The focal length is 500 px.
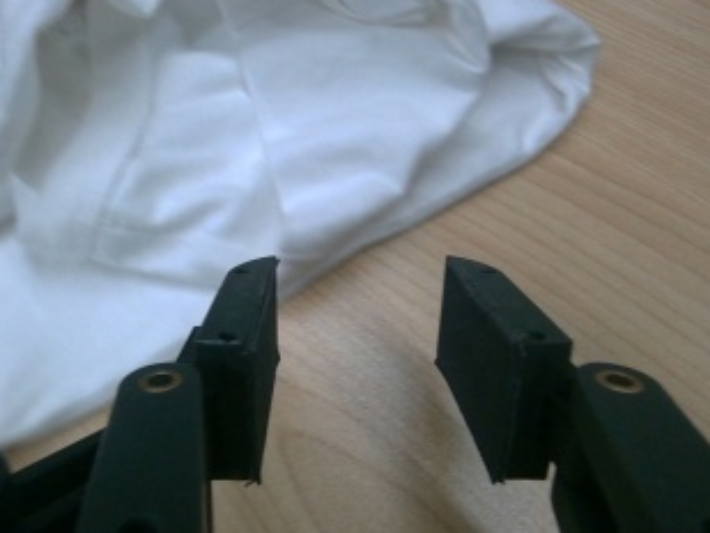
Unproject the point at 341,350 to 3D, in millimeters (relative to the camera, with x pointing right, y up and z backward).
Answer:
(-4, -22, -131)

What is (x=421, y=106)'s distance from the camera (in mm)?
159

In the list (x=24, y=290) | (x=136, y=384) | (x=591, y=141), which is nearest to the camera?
(x=136, y=384)

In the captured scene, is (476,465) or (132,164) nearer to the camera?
(476,465)

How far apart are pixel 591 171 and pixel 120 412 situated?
0.496 feet

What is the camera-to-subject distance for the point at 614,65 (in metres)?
0.184

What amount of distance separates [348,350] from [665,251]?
0.308ft

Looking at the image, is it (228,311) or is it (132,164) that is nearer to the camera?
(228,311)

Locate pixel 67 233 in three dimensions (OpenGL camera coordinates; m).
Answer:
(-0.081, 0.009, -0.134)

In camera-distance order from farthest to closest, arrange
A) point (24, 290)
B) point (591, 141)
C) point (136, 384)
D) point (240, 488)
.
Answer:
point (591, 141) → point (24, 290) → point (240, 488) → point (136, 384)

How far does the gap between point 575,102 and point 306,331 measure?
0.388 feet

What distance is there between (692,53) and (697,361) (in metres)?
0.119

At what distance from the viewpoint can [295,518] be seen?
0.112 metres

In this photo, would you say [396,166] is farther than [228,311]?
Yes

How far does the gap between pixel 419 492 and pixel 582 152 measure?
0.379 feet

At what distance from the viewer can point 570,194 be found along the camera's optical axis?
15.6 cm

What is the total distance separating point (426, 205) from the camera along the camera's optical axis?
0.151 meters

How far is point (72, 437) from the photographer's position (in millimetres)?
119

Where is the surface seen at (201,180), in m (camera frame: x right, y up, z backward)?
(-0.046, 0.025, -0.144)

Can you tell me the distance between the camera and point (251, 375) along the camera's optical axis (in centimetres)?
7.2

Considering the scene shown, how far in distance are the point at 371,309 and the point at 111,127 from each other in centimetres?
10.2

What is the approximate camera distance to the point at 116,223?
132mm

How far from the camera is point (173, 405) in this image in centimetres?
6.1
